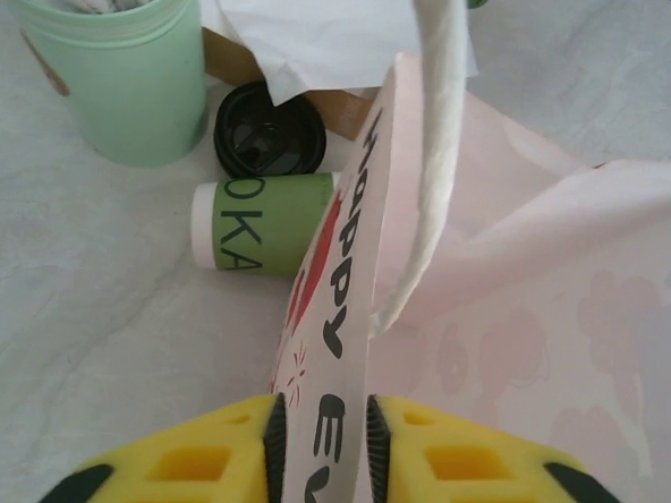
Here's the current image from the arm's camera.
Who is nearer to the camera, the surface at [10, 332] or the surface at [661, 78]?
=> the surface at [10, 332]
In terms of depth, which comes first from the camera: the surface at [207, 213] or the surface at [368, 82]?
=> the surface at [207, 213]
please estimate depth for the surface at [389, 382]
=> 33.0 cm
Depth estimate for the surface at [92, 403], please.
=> 29.9 cm
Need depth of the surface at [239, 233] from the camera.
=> 29.1 cm
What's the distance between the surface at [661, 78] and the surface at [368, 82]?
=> 40.1 cm
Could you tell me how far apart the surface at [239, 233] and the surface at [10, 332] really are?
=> 17.7 cm
